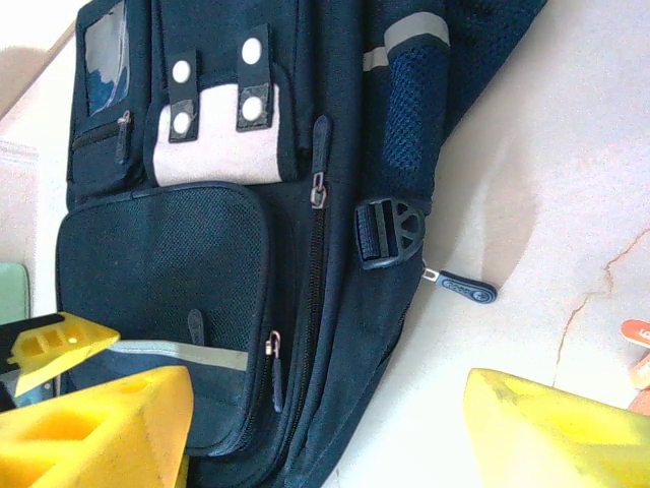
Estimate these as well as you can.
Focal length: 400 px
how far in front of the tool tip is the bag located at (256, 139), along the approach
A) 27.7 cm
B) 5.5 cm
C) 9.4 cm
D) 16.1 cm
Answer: D
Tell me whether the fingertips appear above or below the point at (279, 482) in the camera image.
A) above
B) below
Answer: A
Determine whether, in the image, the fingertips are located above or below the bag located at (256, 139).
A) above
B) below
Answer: B
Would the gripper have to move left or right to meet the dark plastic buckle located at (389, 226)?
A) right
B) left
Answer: A
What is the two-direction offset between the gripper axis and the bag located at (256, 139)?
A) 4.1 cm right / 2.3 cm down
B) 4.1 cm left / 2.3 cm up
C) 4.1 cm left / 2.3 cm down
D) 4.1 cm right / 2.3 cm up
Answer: B
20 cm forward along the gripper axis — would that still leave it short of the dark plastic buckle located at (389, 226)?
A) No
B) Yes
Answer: A
